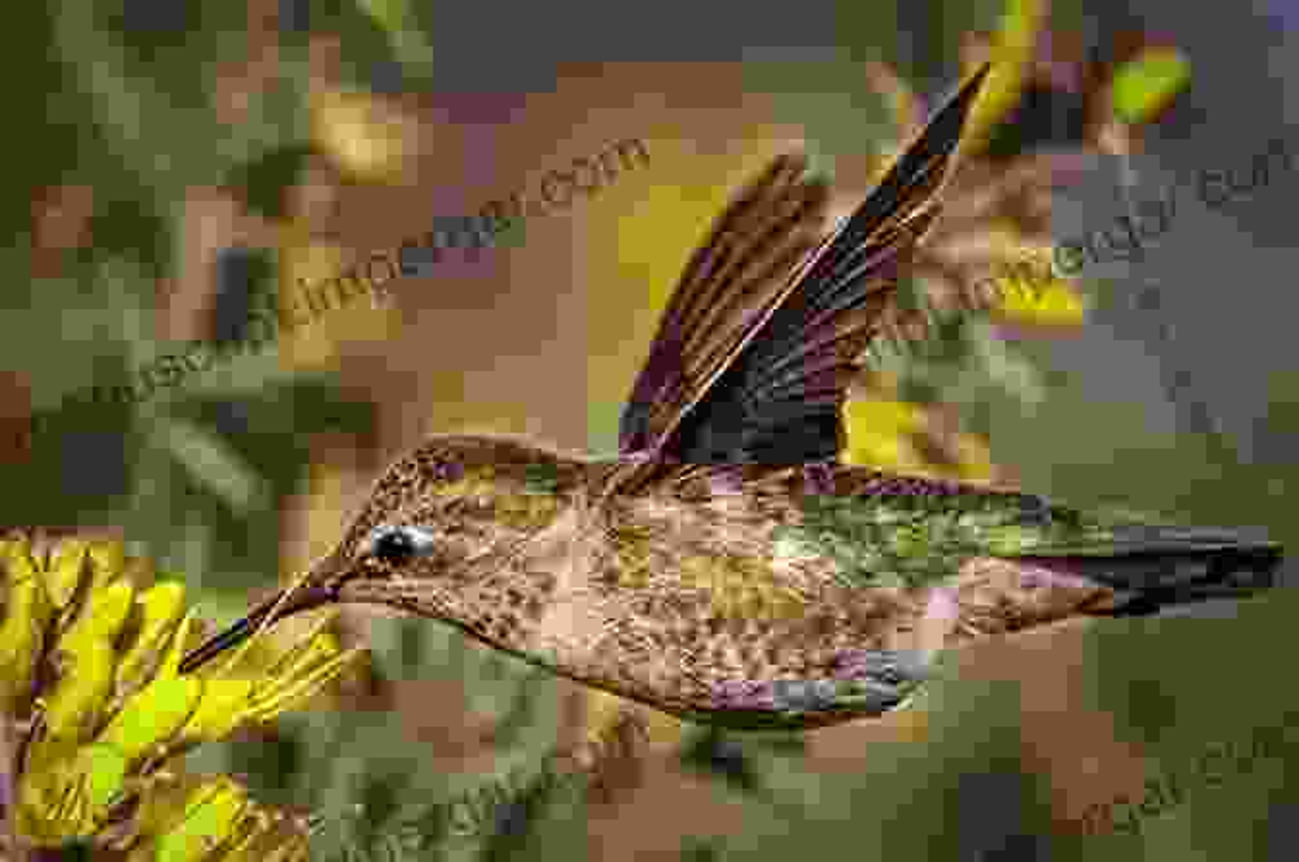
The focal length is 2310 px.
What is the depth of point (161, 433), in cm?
18.0
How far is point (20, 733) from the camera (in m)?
0.169
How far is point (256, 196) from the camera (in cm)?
18.4
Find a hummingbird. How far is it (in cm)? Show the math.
Location: (754, 499)
Edges: (190, 654), (1265, 538)
Size in pixels = √((1265 − 190)² + (654 − 538)²) = 1081 px
Actual size ≈ 9.2 cm
Depth = focal length × actual size / size in pixels = 2310 × 9.2 / 1081 = 19.7 cm
